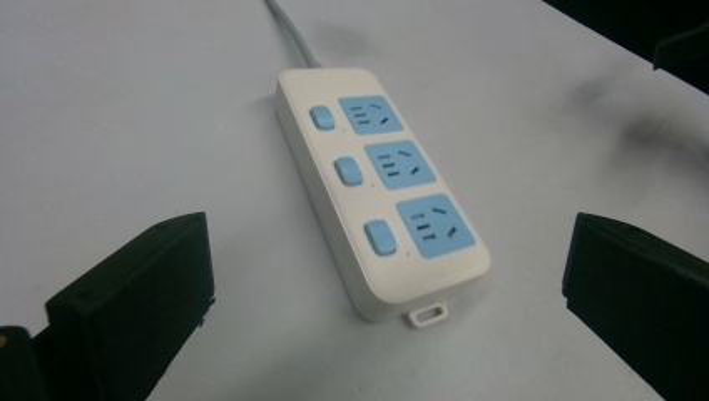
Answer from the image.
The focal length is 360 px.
To grasp the strip, the gripper must open about 7.5 centimetres.
